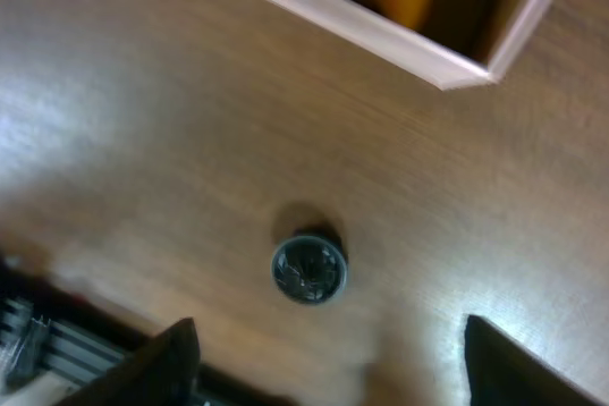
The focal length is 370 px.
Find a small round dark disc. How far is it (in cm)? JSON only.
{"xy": [310, 269], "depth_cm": 24.6}
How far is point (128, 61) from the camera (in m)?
0.247
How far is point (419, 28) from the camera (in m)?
0.214
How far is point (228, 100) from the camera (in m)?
0.244
